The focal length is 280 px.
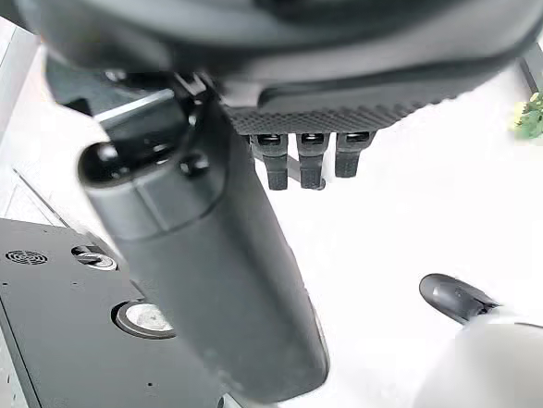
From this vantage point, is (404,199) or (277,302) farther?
(404,199)

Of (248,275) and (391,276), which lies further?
(391,276)

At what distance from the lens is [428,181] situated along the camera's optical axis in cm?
55.1

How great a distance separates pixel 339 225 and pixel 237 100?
58.4cm

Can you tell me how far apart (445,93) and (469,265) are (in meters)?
0.535

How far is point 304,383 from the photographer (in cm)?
8.0

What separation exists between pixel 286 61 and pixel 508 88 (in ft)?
2.164

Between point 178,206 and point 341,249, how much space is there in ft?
1.937

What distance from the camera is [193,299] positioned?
6.0cm

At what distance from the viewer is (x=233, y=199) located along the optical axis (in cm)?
5.8

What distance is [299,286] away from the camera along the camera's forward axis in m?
0.077

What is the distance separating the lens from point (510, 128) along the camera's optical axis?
19.65 inches

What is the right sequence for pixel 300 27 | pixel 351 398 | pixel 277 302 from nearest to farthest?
pixel 300 27
pixel 277 302
pixel 351 398

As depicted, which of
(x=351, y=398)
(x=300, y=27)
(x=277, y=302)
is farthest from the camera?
(x=351, y=398)

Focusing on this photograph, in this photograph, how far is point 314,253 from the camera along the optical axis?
25.20 inches

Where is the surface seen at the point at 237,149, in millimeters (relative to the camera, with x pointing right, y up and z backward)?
(-7, 12, -61)

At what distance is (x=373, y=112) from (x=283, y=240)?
4.3cm

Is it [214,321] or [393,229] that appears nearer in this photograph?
[214,321]

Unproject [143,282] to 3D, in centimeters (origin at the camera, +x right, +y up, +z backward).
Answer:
(-2.7, -1.7, -5.9)

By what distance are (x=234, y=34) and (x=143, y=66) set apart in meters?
0.017

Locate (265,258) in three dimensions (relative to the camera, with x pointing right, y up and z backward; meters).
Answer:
(-0.001, -0.013, -0.065)

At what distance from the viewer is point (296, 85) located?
0.203ft

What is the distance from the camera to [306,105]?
0.072 metres
